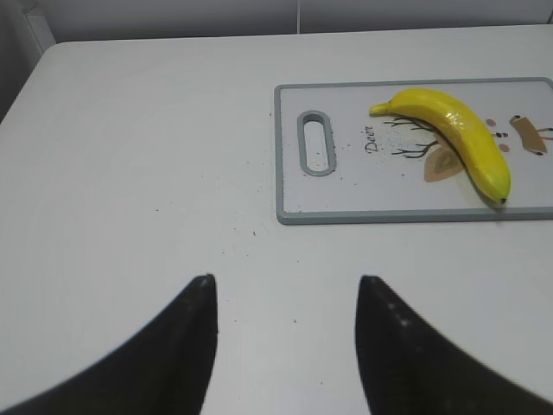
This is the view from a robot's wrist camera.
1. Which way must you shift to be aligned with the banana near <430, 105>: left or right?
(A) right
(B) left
A
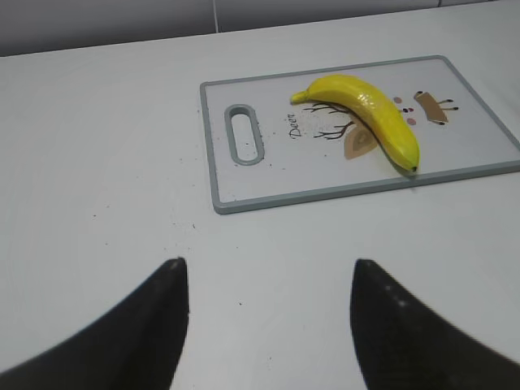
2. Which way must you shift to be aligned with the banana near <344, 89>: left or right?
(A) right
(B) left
A
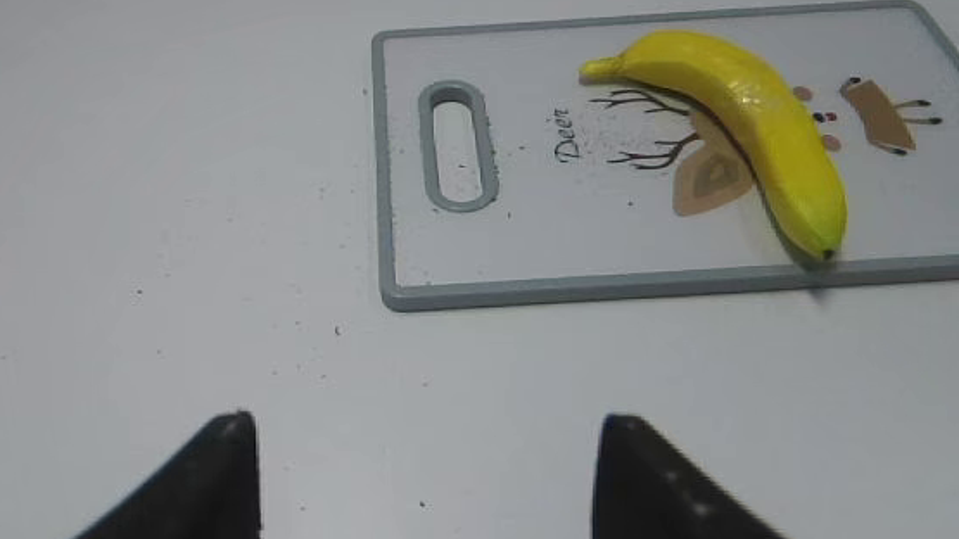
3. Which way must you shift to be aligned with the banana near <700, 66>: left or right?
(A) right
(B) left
A
